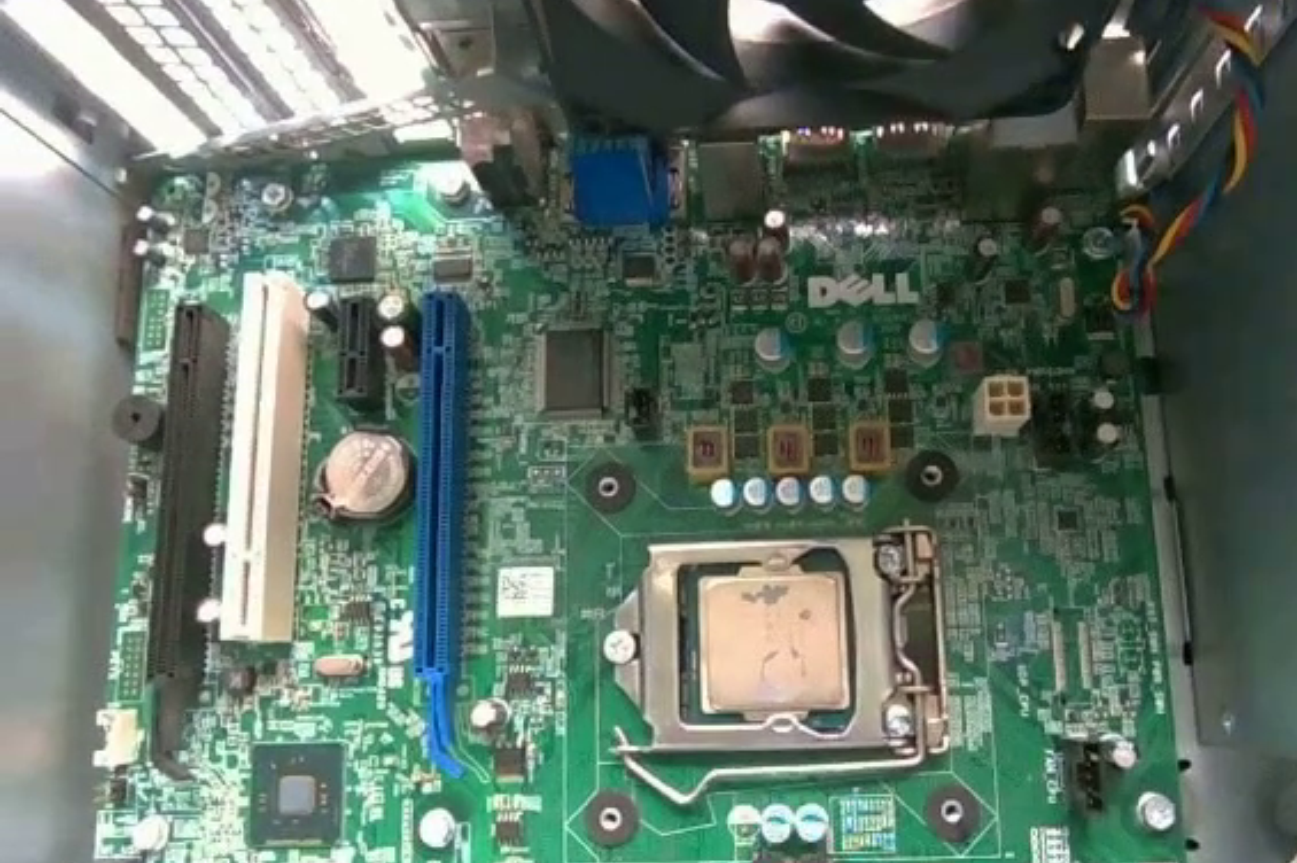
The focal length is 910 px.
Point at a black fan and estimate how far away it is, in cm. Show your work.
Position in the image: (705, 58)
Endpoints: (542, 58), (1084, 58)
Size in the image = 1084 - 542 = 542 px
Actual size ~ 9.2 cm
Distance = focal length * actual size / size in the image = 910 * 9.2 / 542 = 15.4 cm
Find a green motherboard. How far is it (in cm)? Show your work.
Position in the image: (701, 451)
Endpoints: (116, 628), (1158, 556)
Size in the image = sqrt((1158 - 116)**2 + (628 - 556)**2) = 1044 px
Actual size ~ 24.2 cm
Distance = focal length * actual size / size in the image = 910 * 24.2 / 1044 = 21.1 cm
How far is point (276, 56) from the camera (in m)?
0.192
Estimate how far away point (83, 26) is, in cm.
18.0
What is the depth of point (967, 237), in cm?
21.7
